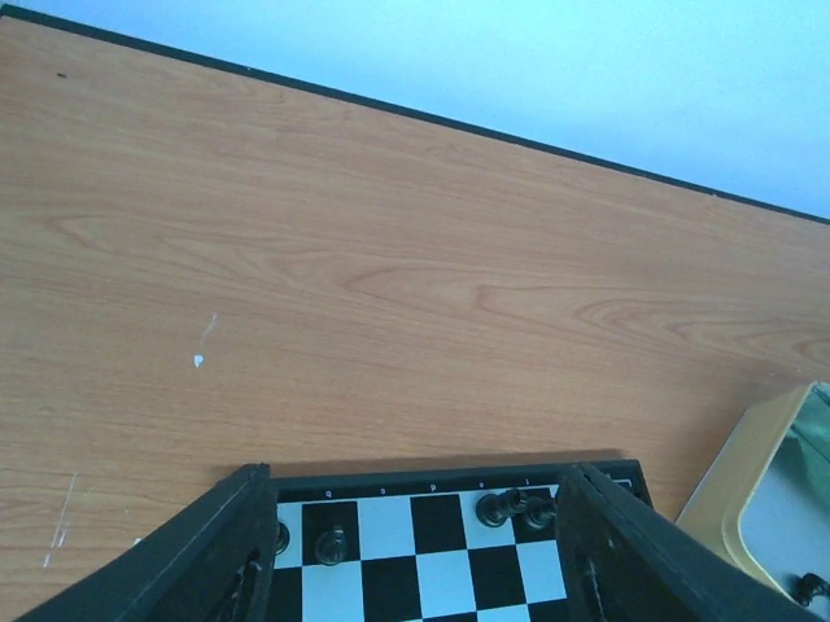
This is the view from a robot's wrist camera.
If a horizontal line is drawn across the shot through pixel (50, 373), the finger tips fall below it.
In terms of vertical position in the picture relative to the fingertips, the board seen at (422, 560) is further down.
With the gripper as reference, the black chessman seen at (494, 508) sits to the right.
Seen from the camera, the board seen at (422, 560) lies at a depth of 11.2in.
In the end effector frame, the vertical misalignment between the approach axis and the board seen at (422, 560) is 6.9in down.
